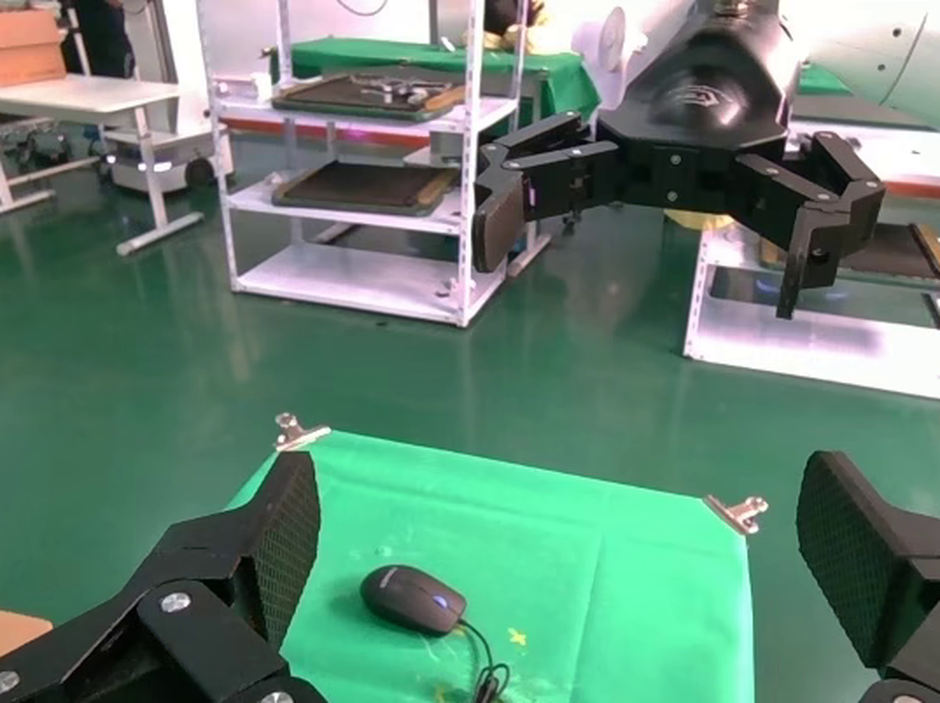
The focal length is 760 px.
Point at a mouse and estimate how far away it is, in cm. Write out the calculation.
Pixel: (408, 598)
Edges: (365, 580), (461, 618)
Apparent span = √((461 - 365)² + (618 - 580)²) = 103 px
Real span ≈ 9.5 cm
Depth = focal length × real span / apparent span = 760 × 9.5 / 103 = 70.1 cm
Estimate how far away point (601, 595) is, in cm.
74.3
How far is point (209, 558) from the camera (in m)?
0.12
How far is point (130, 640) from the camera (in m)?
0.10
